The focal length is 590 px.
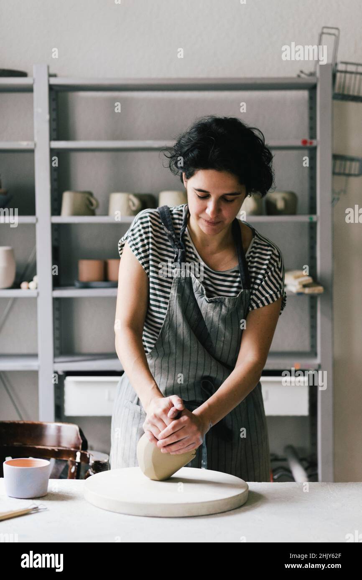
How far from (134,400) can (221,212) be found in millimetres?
520

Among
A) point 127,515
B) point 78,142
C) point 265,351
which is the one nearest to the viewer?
point 127,515

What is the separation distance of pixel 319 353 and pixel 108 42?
1.80 meters

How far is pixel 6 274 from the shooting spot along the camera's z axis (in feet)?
8.81

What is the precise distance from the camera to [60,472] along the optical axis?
1769mm

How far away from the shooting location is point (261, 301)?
4.87 feet

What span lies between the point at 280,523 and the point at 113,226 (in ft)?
6.95

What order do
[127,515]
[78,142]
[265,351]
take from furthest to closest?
1. [78,142]
2. [265,351]
3. [127,515]

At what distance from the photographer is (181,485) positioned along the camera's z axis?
115 cm

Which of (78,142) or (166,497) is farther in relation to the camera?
(78,142)

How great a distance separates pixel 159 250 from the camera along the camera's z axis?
1485mm

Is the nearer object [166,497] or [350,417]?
[166,497]

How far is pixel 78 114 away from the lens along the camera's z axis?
2902mm

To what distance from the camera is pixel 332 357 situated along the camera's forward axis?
2.66m

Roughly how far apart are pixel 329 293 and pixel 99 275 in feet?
3.43

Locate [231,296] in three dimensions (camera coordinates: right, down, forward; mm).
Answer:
(129, 15, 1500)

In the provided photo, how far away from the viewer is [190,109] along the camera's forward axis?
115 inches

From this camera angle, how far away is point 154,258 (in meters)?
1.46

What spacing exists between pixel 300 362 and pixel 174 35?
66.3 inches

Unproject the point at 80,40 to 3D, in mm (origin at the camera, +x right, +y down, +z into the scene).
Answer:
(-490, -1224, 2893)

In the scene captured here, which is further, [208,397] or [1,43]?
[1,43]

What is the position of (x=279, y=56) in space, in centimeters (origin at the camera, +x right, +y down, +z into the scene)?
(48, -114, 289)

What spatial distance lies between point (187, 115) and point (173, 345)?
1734mm
